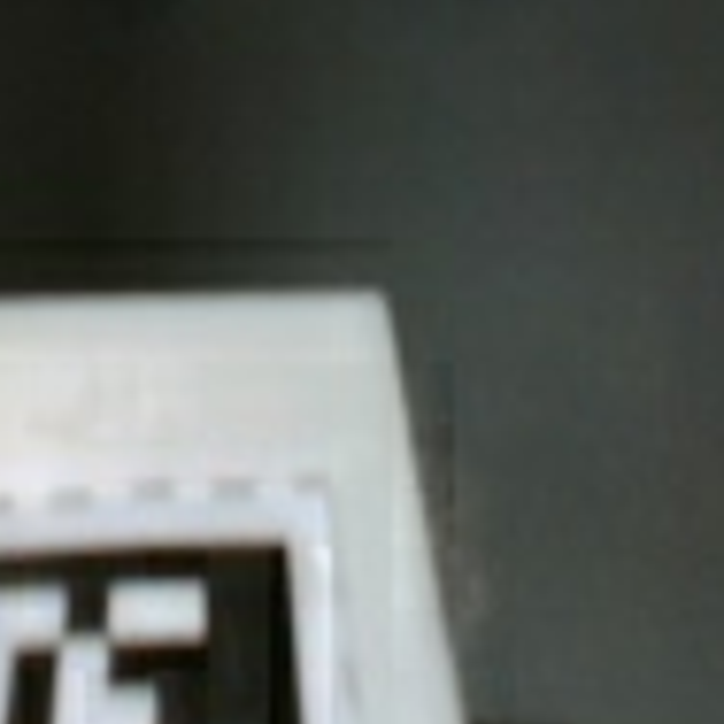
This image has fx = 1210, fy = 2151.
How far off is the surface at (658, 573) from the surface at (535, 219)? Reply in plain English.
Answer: About 3.1 centimetres apart.
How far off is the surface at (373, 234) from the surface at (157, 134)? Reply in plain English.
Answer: About 2.5 centimetres apart.
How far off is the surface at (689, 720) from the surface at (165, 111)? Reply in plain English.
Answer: About 7.7 centimetres apart.
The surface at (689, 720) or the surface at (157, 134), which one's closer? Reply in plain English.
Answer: Should be the surface at (157, 134).
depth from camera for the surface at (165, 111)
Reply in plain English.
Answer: 12.9 centimetres.
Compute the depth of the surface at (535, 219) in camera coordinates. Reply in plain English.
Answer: Its depth is about 13.7 centimetres.
